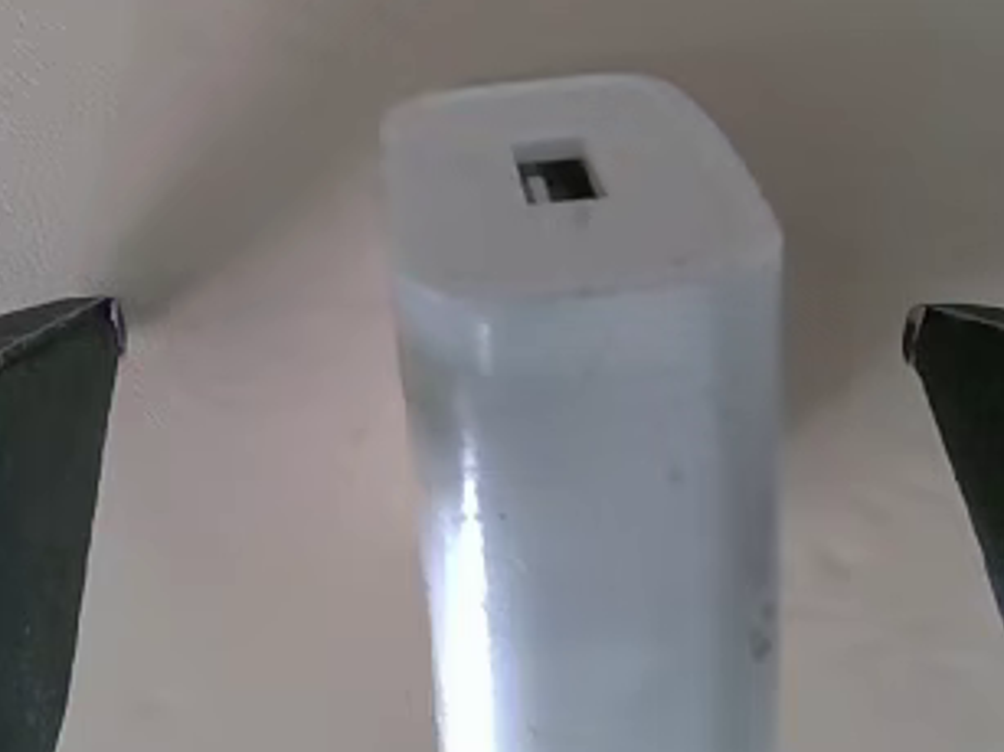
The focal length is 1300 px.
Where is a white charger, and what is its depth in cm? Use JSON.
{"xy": [587, 478], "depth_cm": 7.9}
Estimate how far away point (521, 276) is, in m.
0.08
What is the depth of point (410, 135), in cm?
9.3
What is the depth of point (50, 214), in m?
0.10
